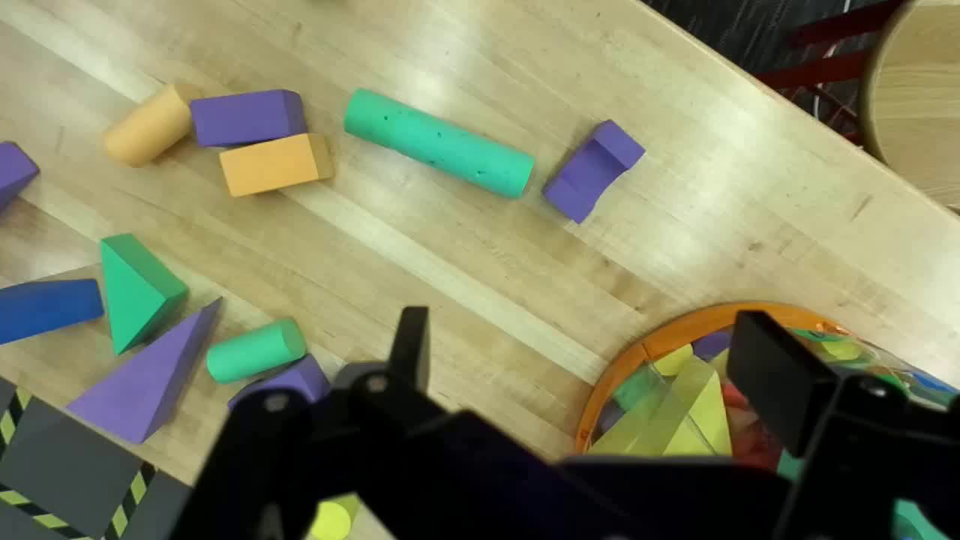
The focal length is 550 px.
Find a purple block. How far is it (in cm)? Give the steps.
Position in the image: (241, 118)
Edge pixels: (194, 125), (303, 111)
Size in the image = √((303 − 194)² + (125 − 111)²) = 110 px
True size ≈ 8.6 cm
Depth = focal length × true size ÷ size in the image = 550 × 8.6 ÷ 110 = 43.0 cm
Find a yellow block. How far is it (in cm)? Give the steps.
Position in the image: (285, 162)
Edge pixels: (224, 175), (329, 152)
Size in the image = √((329 − 224)² + (175 − 152)²) = 107 px
True size ≈ 8.6 cm
Depth = focal length × true size ÷ size in the image = 550 × 8.6 ÷ 107 = 44.2 cm
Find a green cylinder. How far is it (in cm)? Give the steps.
Position in the image: (381, 121)
Edge pixels: (348, 107), (527, 180)
Size in the image = √((527 − 348)² + (180 − 107)²) = 193 px
True size ≈ 15.5 cm
Depth = focal length × true size ÷ size in the image = 550 × 15.5 ÷ 193 = 44.2 cm
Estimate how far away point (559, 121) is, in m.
0.463
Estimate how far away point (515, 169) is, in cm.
44.0
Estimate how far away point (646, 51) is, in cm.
44.8
